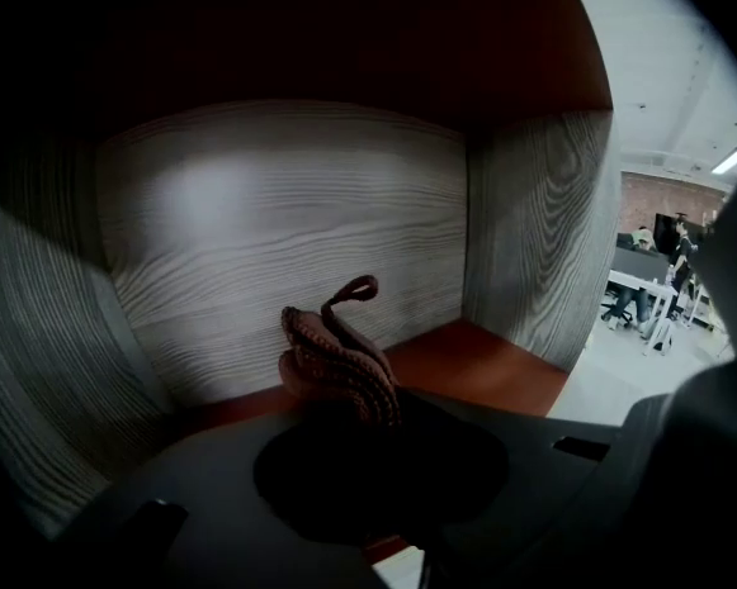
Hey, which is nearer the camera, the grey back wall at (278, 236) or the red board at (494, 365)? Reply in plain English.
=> For the grey back wall at (278, 236) versus the red board at (494, 365), closer to the camera is the grey back wall.
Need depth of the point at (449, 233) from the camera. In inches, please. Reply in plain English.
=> The camera is separated from the point at (449, 233) by 7 inches.
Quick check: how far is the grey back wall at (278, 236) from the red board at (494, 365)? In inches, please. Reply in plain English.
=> The actual distance between the grey back wall at (278, 236) and the red board at (494, 365) is close to 8 inches.
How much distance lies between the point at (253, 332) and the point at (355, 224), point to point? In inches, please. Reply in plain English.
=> The distance of the point at (253, 332) from the point at (355, 224) is about 4 inches.
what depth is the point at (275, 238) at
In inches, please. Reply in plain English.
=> The point at (275, 238) sits 5 inches from the camera.
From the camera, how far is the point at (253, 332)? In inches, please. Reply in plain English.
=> The point at (253, 332) sits 5 inches from the camera.
